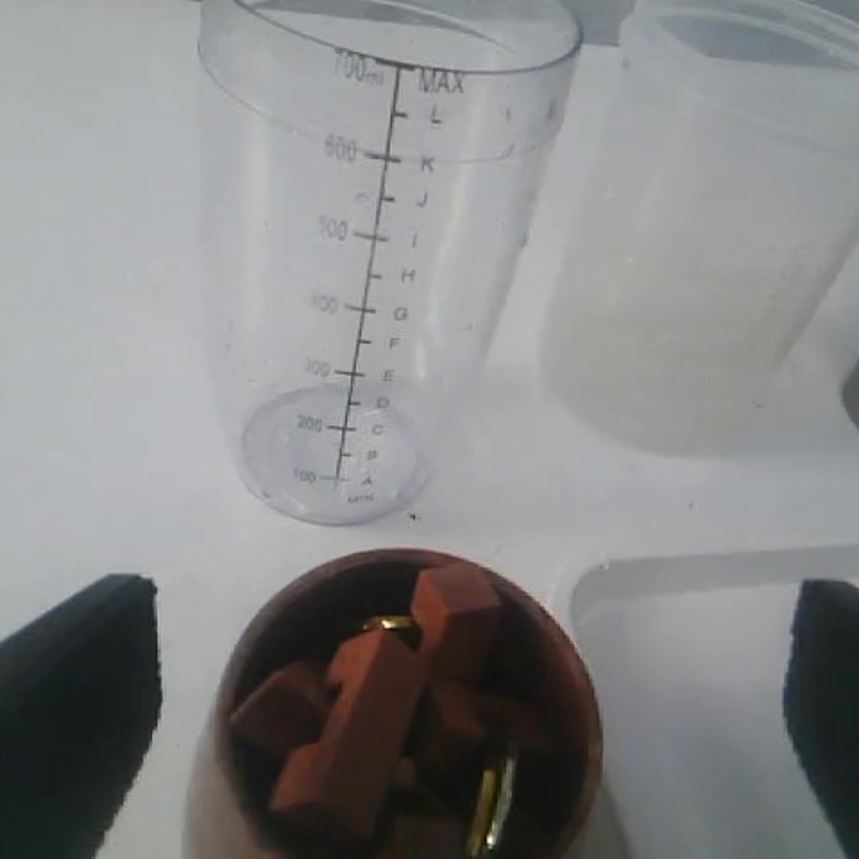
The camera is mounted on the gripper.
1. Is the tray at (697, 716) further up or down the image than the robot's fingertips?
The tray at (697, 716) is further down in the image.
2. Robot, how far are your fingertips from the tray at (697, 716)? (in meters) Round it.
That's about 0.16 meters.
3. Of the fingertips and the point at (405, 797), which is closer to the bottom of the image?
The point at (405, 797) is closer to the bottom edge than the fingertips.
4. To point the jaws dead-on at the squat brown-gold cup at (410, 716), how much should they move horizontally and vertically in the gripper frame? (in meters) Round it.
Move 0.01 meters to the left and 0.03 meters down.
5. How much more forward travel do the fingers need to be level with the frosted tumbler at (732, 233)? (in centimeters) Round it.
17 centimeters in the pointing direction.
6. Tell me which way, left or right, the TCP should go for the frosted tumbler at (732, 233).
Right, no doubt.
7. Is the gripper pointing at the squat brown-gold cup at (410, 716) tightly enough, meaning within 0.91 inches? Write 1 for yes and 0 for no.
0
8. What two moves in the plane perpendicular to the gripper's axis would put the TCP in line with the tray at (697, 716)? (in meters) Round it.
The in-plane displacement from the gripper axis to the tray at (697, 716) amounts to 0.06 meters to the right and 0.10 meters down.
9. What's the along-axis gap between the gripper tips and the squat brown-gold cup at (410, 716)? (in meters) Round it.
About 0.02 meters along the axis.
